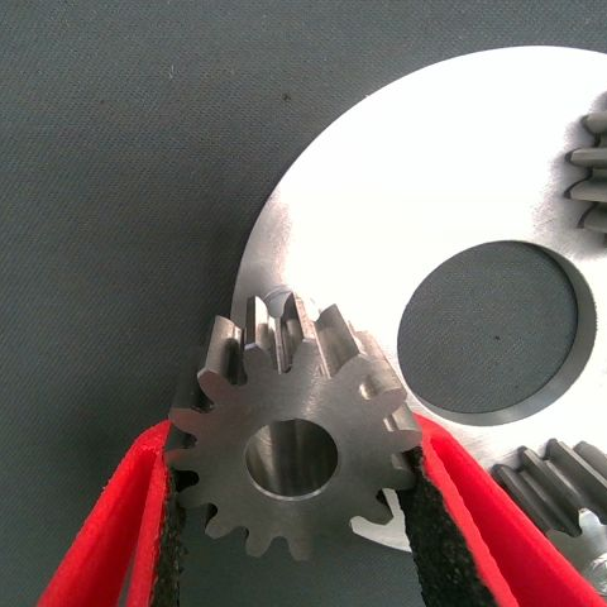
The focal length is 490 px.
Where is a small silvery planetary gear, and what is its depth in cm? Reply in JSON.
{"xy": [320, 407], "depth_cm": 7.6}
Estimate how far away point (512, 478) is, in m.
0.131
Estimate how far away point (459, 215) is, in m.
0.117
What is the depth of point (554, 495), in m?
0.120
